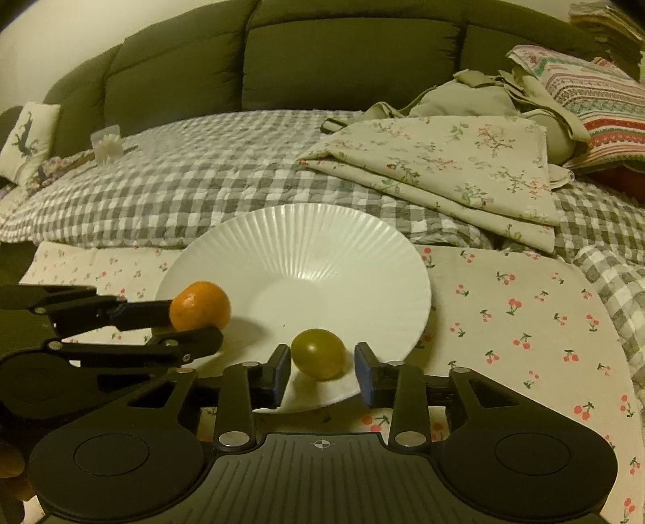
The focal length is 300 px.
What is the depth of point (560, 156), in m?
0.307
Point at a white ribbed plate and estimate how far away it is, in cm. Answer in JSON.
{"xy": [306, 241], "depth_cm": 28.5}
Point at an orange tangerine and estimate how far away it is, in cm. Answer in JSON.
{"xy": [200, 306], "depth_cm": 18.0}
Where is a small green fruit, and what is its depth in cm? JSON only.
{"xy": [318, 354], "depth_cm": 14.2}
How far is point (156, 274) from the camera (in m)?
0.293
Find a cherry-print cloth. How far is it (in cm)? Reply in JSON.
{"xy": [515, 315], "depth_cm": 21.1}
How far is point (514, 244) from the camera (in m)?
0.258
